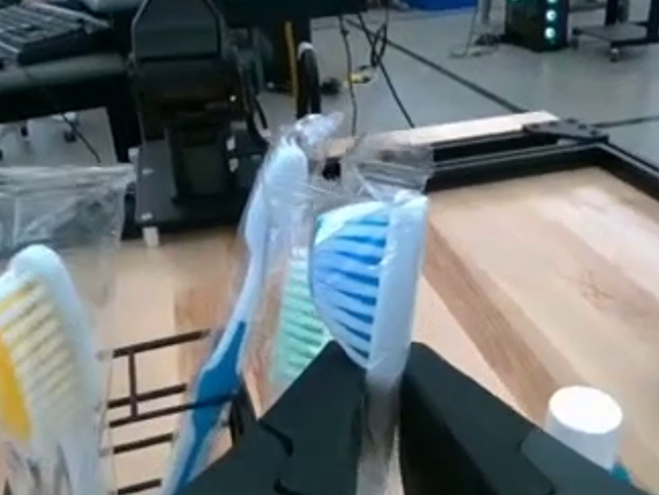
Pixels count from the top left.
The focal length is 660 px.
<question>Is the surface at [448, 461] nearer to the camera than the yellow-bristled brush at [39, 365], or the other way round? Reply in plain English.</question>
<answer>Going with the surface at [448, 461].</answer>
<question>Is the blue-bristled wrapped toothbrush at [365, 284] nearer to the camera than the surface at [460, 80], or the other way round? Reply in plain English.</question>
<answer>Going with the blue-bristled wrapped toothbrush at [365, 284].</answer>
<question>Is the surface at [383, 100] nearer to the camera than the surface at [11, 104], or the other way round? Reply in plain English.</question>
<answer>Going with the surface at [11, 104].</answer>
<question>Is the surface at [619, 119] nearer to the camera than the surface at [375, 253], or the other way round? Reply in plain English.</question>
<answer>Going with the surface at [375, 253].</answer>
